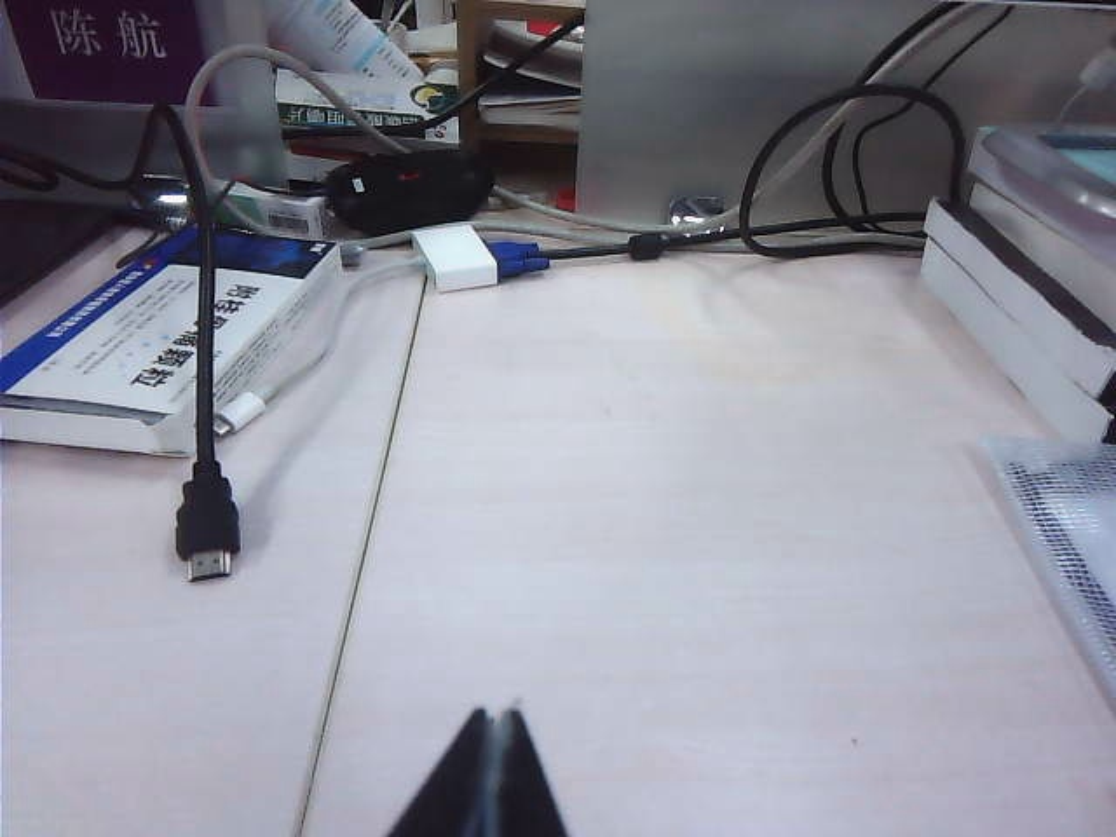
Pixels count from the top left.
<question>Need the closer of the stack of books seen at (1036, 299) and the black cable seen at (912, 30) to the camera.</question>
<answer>the stack of books</answer>
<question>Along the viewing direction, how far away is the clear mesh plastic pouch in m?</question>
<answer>0.345 metres</answer>
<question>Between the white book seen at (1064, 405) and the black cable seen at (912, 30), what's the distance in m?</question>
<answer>0.253 metres</answer>
